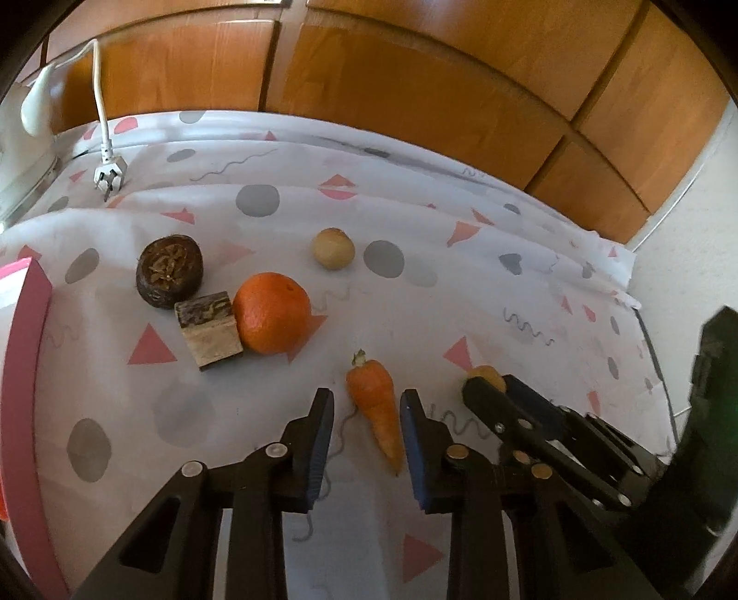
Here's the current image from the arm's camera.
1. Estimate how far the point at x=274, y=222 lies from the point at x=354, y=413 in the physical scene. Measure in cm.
13.5
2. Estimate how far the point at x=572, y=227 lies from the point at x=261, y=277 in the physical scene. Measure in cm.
48.7
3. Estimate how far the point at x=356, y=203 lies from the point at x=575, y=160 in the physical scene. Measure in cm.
38.3
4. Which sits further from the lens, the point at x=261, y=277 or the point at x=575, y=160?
point at x=575, y=160
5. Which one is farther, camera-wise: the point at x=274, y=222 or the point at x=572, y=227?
point at x=572, y=227
